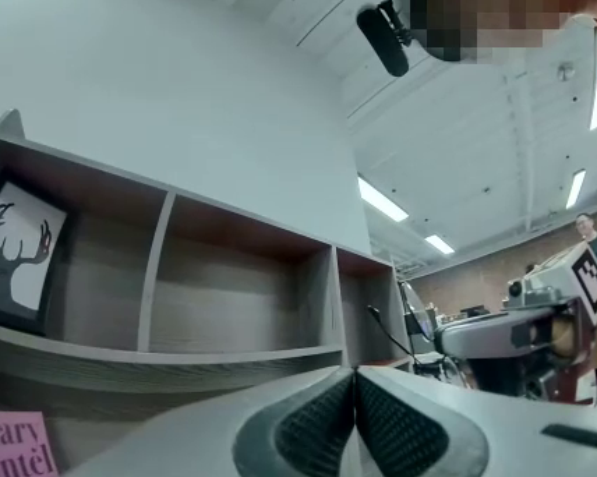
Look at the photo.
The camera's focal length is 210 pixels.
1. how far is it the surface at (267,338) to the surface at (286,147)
roughly 23.6 in
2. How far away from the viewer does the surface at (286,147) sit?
roughly 28.2 in
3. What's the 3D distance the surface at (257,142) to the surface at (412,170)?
roughly 89.6 in
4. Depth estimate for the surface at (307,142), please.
roughly 31.8 in
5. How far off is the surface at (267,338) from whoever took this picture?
roughly 16.4 in
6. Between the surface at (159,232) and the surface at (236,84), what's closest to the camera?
the surface at (159,232)
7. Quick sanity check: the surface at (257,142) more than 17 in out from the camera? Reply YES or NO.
YES
